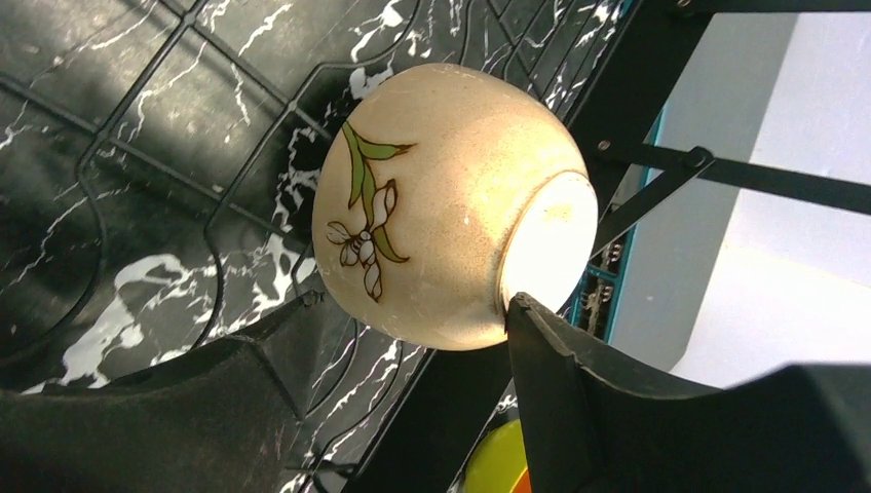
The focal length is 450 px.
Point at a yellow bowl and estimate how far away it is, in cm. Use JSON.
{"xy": [493, 462], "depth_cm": 34.1}
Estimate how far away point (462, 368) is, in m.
0.262
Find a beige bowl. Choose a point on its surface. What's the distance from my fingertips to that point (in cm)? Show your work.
Where the fingertips would meet: at (412, 304), depth ≈ 14.9 cm
Beige bowl: at (442, 195), depth ≈ 12.6 cm
Ahead = object depth − fingertip depth = 12.6 − 14.9 = -2.3 cm
Right of the fingertips ≈ 0.9 cm
Down from the fingertips ≈ -3.3 cm
Distance = √(ahead² + right² + down²) = √((-2.3)² + 0.9² + (-3.3)²) = 4.1 cm
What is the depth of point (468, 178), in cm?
12.6
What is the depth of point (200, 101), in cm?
14.5
